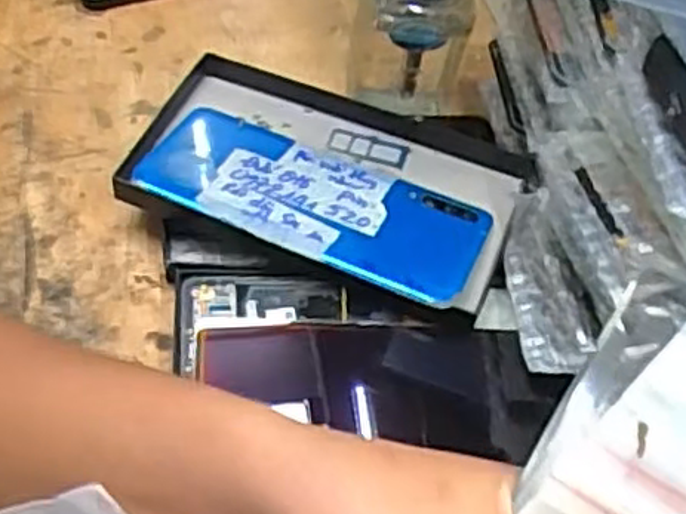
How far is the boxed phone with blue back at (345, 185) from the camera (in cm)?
45.4
